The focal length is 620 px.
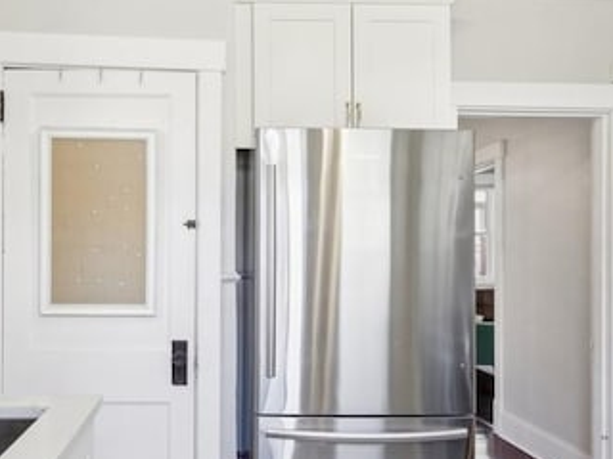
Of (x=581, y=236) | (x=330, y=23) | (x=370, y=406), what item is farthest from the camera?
(x=581, y=236)

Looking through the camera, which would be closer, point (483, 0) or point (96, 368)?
point (96, 368)

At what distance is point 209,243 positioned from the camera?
2.41 meters

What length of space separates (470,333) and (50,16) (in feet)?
6.52

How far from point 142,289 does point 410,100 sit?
1.35 meters

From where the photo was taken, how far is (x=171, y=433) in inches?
92.9

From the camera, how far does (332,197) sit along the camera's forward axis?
2182 mm

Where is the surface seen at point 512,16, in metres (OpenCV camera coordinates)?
(0.97, -1.03, 3.18)

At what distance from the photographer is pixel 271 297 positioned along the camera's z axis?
215 centimetres

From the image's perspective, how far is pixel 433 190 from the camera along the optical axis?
2.25 m

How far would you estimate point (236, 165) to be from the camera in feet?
8.44

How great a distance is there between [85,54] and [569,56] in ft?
7.58

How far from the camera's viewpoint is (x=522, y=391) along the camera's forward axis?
442 centimetres

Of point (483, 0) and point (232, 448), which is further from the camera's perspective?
point (483, 0)

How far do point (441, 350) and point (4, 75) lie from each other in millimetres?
1932

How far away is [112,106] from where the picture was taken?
2370 mm

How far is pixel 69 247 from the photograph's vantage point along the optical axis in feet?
7.62

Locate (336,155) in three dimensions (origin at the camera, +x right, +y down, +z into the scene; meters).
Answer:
(0.09, -0.25, 2.19)

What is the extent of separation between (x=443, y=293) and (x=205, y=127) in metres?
1.10

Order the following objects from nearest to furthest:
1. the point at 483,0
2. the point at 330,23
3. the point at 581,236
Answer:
1. the point at 330,23
2. the point at 483,0
3. the point at 581,236

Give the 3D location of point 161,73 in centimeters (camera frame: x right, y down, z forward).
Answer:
(-58, -62, 241)

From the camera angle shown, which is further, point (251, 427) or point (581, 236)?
point (581, 236)

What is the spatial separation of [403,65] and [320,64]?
344 millimetres
